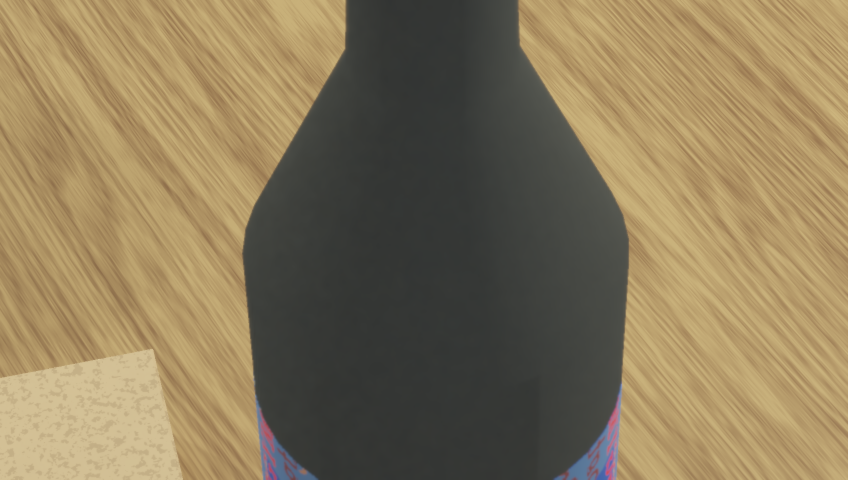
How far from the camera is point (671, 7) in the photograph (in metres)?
0.851

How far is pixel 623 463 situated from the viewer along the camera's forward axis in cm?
72.9

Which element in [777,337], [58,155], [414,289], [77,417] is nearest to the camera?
[414,289]

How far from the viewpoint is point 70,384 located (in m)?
0.706

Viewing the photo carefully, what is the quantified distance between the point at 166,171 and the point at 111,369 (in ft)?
0.363

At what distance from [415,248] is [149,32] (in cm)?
36.8

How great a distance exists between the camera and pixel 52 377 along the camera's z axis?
2.322ft

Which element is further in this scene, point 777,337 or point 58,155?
point 58,155

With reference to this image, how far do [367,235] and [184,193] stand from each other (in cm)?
31.0

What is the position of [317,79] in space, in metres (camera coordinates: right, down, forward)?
(-0.033, -0.049, 0.831)

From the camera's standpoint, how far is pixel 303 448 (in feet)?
1.757

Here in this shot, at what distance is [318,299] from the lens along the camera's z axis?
1.663 feet

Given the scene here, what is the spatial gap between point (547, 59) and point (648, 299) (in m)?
0.102

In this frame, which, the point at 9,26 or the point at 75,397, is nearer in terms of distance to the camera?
the point at 75,397

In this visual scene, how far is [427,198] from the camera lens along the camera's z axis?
19.29 inches

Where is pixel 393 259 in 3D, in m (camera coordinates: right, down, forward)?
(-0.006, 0.004, 0.496)

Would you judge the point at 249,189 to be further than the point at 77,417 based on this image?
Yes

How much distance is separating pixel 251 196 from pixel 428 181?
314 mm

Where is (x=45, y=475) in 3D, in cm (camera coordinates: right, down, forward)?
(-9.6, 6.0, 68.6)

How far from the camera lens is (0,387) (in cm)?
70.6

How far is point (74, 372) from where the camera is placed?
0.709m

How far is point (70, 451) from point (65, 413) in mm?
13

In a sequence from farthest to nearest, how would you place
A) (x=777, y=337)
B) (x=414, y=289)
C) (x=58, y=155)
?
(x=58, y=155) → (x=777, y=337) → (x=414, y=289)
